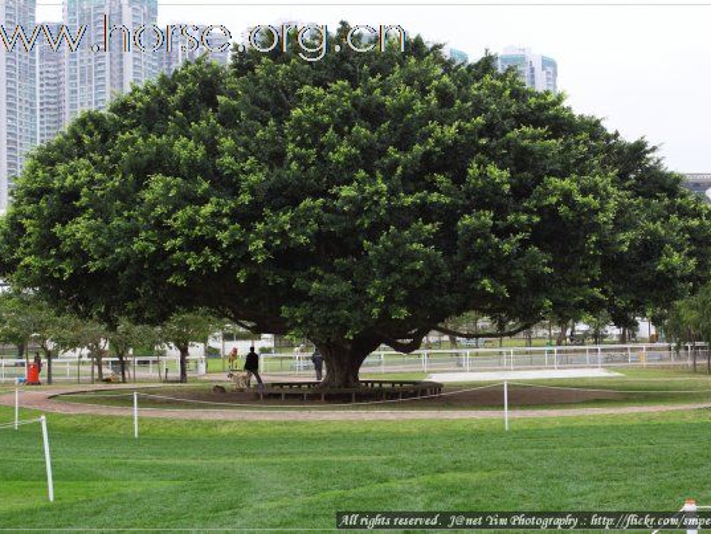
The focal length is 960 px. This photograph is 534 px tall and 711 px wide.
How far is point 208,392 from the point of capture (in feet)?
108

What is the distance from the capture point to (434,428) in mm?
21230

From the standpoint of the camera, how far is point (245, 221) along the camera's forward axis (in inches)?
982

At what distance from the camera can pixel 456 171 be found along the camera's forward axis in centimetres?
2613

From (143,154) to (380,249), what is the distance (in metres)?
7.31

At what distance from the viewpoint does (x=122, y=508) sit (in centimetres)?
1157

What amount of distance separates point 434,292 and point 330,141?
474cm

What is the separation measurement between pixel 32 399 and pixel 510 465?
2163 centimetres

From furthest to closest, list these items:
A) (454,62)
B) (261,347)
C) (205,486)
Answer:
(261,347) → (454,62) → (205,486)

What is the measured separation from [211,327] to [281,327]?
17341mm

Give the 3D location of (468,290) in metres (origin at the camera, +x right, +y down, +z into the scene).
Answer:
(2.90, 0.61, 24.82)

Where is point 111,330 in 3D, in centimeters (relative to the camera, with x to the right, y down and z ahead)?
(-835, 218, 3292)

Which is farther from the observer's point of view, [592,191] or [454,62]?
[454,62]

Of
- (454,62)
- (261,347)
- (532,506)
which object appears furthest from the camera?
(261,347)

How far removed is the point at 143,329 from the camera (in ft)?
140

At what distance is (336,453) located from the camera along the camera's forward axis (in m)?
17.0

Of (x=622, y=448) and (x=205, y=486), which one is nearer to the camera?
(x=205, y=486)

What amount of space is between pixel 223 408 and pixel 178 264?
182 inches

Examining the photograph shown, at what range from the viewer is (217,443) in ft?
64.1

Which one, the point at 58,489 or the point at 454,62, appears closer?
the point at 58,489

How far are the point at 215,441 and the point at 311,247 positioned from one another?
22.3 ft

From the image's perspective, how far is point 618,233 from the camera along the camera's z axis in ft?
84.9

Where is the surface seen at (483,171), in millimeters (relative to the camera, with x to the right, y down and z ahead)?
(3310, -2457, 24802)
